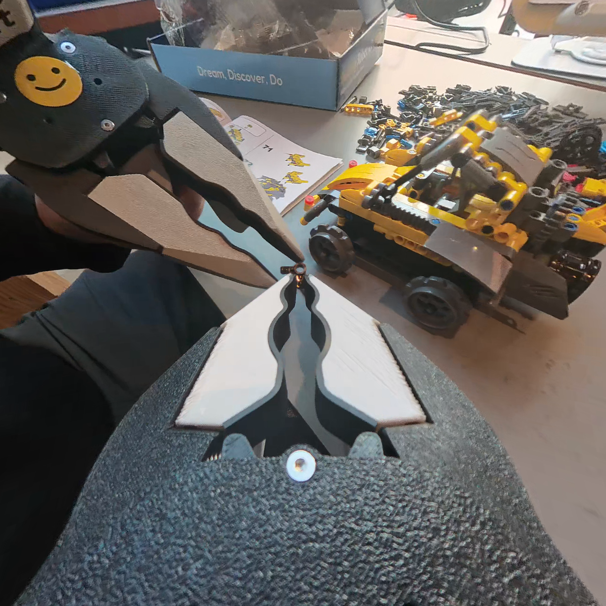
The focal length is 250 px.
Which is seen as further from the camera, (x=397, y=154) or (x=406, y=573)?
(x=397, y=154)

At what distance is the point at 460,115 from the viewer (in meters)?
0.313

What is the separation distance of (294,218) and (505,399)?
0.686 feet

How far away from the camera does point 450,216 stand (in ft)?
0.498

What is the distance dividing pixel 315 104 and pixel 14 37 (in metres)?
0.336

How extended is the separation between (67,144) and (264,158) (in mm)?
214

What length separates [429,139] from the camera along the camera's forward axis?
18.6cm

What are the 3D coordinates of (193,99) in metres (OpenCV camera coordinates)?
(-0.060, -0.111, 0.140)

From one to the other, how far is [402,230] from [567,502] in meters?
0.160

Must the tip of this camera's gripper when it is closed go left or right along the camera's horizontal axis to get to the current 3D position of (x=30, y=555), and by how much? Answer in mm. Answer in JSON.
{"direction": "left", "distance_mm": 157}

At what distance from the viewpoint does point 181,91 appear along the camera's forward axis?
5.44 inches

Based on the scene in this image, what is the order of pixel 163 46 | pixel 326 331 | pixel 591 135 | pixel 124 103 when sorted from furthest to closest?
pixel 163 46, pixel 591 135, pixel 124 103, pixel 326 331

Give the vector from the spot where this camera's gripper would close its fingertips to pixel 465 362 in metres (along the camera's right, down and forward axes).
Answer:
(0.102, 0.051, 0.006)

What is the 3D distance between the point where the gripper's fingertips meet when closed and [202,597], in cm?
13.0

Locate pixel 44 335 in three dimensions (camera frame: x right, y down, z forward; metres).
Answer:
(-0.301, 0.038, 0.296)

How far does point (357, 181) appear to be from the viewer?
0.192 m

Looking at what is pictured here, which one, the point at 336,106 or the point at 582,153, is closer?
the point at 582,153

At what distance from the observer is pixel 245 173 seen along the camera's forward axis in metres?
0.142

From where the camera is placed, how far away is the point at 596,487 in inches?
4.82

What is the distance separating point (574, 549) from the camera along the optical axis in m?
0.111

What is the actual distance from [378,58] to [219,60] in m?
0.277

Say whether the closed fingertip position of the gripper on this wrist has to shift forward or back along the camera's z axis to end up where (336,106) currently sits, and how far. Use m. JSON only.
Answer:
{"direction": "forward", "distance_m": 0.204}

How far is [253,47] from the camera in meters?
0.364

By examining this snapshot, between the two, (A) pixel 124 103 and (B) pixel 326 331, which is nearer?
(B) pixel 326 331

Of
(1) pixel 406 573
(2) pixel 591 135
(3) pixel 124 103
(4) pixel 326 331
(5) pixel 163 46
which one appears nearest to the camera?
(1) pixel 406 573

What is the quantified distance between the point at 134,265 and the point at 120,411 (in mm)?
215

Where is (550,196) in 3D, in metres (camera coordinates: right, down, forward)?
(0.160, -0.069, 0.164)
